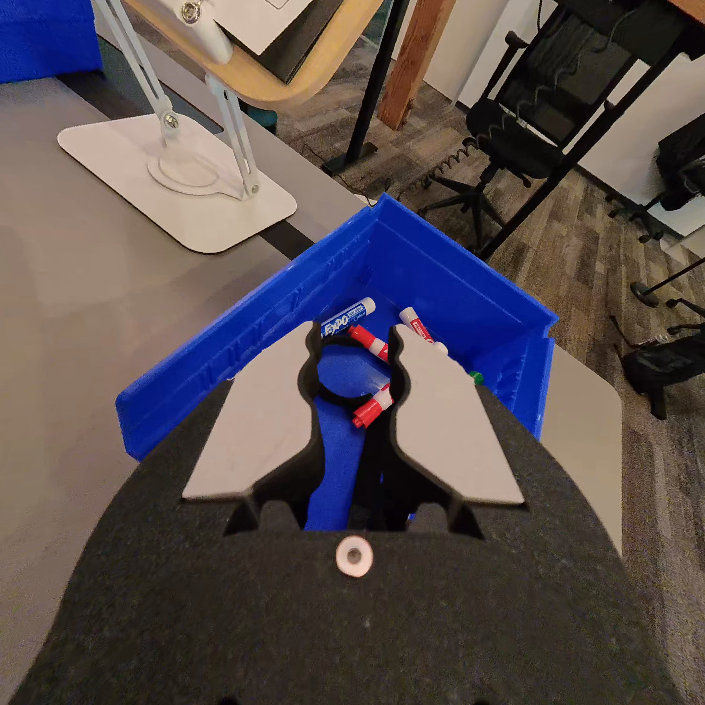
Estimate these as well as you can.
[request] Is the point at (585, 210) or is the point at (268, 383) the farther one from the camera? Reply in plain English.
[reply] Farther: the point at (585, 210)
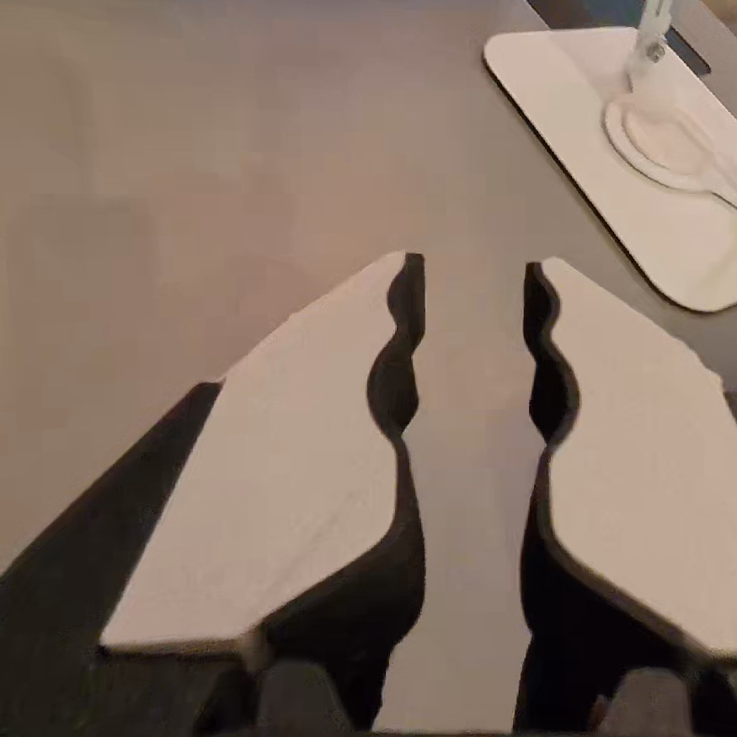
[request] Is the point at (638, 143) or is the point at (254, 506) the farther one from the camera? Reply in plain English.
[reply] Farther: the point at (638, 143)
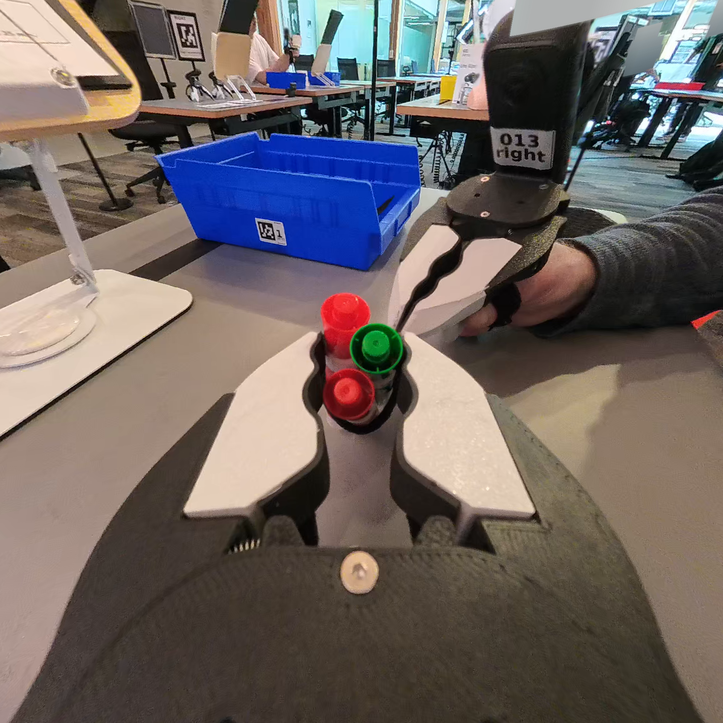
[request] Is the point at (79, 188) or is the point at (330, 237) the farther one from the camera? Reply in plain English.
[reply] Farther: the point at (79, 188)
